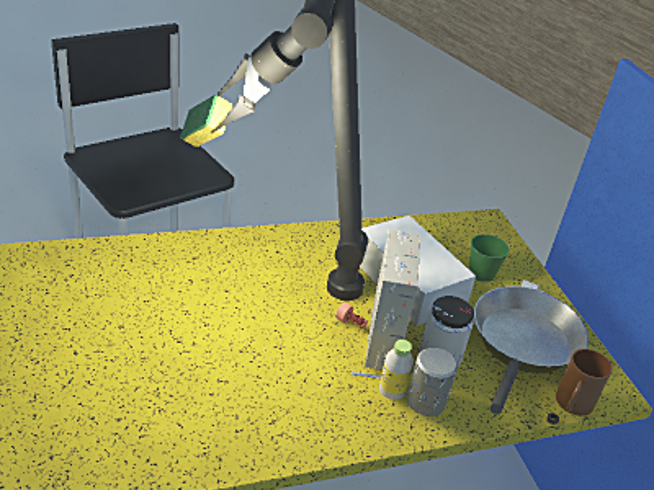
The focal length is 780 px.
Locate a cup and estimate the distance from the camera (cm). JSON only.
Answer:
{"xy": [483, 263], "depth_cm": 170.1}

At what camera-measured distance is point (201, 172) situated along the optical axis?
2666 millimetres

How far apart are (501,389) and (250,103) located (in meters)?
0.679

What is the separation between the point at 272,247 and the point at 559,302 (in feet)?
2.115

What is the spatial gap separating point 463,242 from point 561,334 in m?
0.348

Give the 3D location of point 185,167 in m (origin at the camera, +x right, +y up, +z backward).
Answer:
(-0.478, 0.263, -2.679)

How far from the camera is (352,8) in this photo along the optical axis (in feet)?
4.259

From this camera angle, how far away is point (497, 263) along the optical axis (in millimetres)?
1700

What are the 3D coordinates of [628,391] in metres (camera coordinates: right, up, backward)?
(0.602, -0.292, -1.513)

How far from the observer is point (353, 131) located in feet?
4.665

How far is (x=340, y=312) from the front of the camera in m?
1.560

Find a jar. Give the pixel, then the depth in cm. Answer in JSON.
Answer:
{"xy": [448, 325], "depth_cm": 142.5}

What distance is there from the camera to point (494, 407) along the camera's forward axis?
53.12 inches

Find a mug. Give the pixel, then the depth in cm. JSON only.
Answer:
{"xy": [579, 386], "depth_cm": 138.3}

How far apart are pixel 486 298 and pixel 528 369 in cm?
19.3

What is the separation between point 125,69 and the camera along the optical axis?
8.617 ft

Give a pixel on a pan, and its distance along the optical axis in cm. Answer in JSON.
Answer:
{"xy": [527, 334], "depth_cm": 161.0}

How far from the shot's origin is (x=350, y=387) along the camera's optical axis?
4.726 ft
